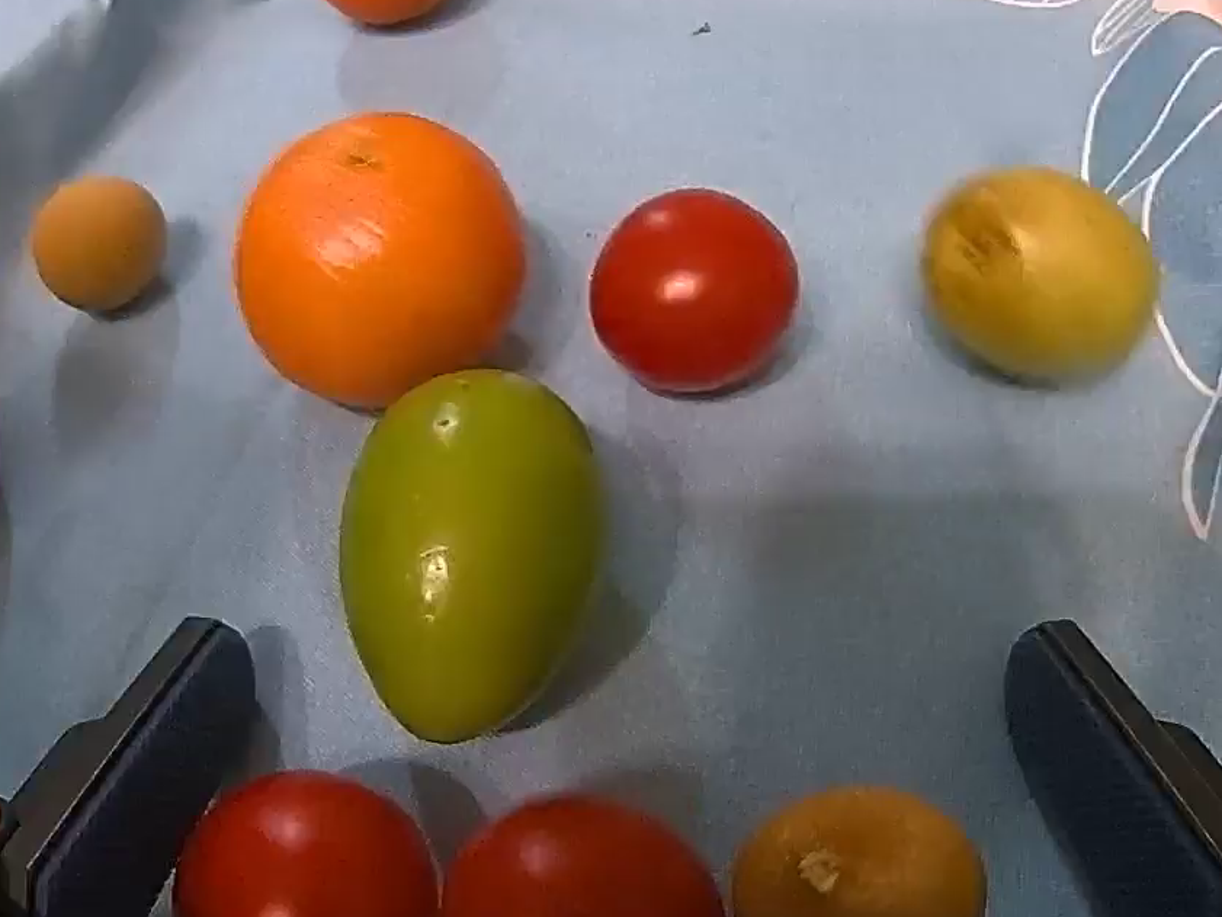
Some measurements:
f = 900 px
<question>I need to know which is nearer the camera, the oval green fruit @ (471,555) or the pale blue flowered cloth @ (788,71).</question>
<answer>oval green fruit</answer>
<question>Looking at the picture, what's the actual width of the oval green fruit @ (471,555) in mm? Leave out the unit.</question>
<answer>31</answer>
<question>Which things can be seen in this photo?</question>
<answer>Assorted round and oval fruits, a patterned cloth, two dark gripper fingers</answer>
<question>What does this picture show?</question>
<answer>Red, orange, yellow, brownish and green fruits or fruit-like objects are spread over a pale blue cloth, with two dark gripper fingers reaching in from the lower corners.</answer>
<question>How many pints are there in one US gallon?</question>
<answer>There are eight pints in one US gallon.</answer>
